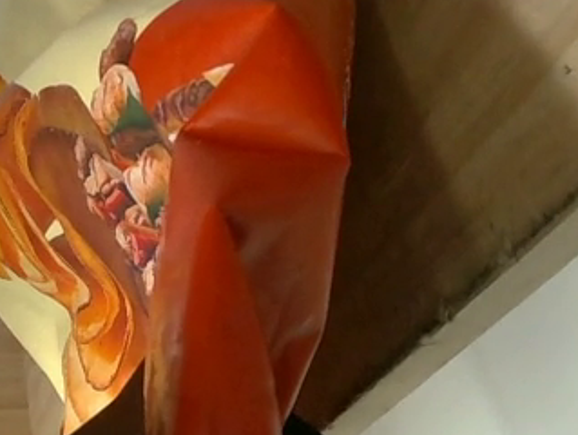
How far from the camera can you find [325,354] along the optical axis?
16.1 centimetres

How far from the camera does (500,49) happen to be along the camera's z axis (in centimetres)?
12.8

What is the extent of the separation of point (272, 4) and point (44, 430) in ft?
1.017

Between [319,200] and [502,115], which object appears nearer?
[319,200]

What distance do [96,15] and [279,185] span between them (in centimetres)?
6.8

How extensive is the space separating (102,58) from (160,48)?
0.062ft

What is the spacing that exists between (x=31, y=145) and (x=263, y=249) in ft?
0.259

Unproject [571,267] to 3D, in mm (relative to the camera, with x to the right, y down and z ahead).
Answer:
(135, 25, 357)

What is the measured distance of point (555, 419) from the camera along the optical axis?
1.164 ft

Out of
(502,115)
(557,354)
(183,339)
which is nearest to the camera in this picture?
(183,339)

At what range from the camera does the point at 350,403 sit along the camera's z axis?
0.151m

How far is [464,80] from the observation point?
13.4 centimetres

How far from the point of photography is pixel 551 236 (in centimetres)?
11.8

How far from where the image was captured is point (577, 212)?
0.115 metres

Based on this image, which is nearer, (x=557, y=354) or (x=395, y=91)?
(x=395, y=91)

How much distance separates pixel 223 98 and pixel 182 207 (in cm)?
1.8

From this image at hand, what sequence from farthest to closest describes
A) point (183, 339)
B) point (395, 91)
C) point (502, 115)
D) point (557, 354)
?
point (557, 354), point (395, 91), point (502, 115), point (183, 339)

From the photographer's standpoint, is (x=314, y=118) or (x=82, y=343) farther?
(x=82, y=343)

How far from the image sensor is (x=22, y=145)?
0.152 meters

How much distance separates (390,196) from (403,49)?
30mm

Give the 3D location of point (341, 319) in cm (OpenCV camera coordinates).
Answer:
(1.1, 2.3, 15.7)

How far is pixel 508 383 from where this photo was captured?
0.380m

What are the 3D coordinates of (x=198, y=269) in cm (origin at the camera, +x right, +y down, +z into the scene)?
(-1.1, 0.6, 8.3)
